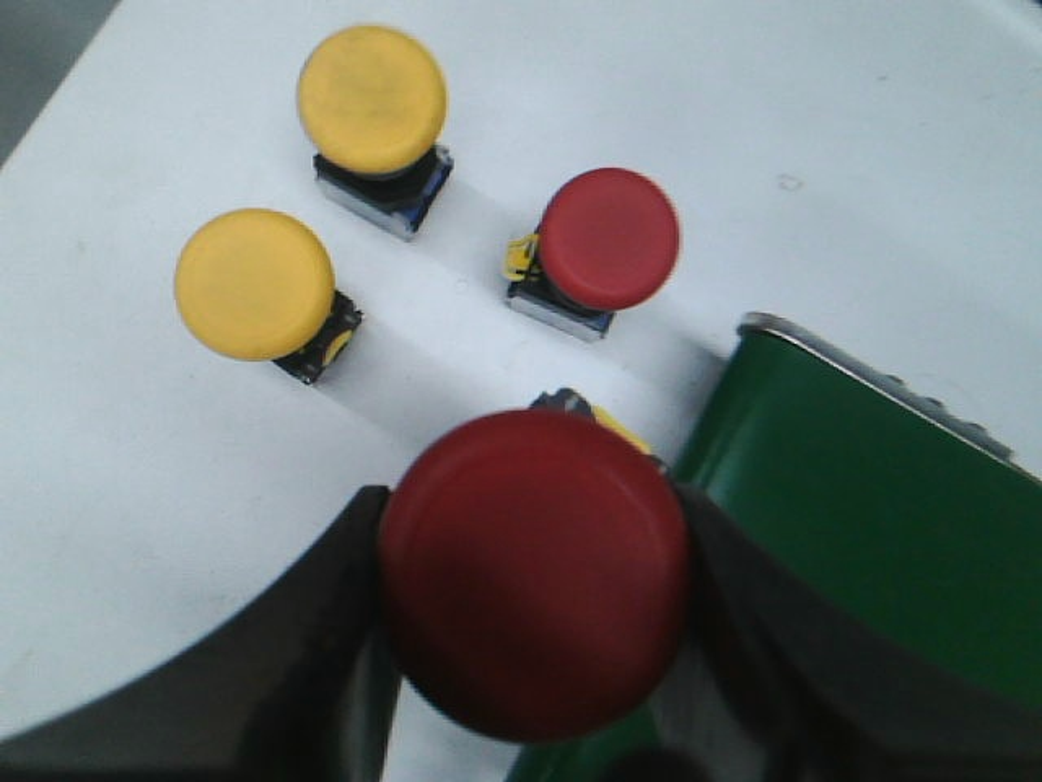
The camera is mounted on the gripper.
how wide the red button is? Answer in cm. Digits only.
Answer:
3.7
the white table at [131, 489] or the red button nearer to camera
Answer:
red button
